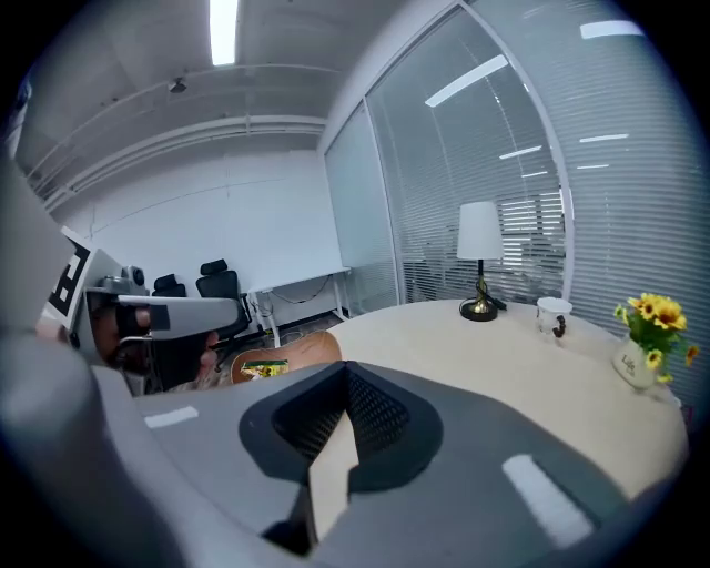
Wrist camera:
Looking at this photo, would you say the packet @ 256,369 is nearer to the camera than the bowl @ 315,346?
=> Yes.
For the spot at 407,331 and the spot at 369,144, whose distance to the camera is larger?
=> The spot at 369,144.
Tell me the distance between the packet @ 256,369 and the bowl @ 315,346. [inches]
=> 6.1 inches.
What's the difference between how far the spot at 414,236 is and how far the spot at 443,340 is from the camera, in inches?
=> 26.3 inches.
Is the spot at 426,375 farther from the camera than the spot at 417,146?
=> No.
distance from the spot at 446,199 to the spot at 426,375, in inches?
=> 35.5 inches.
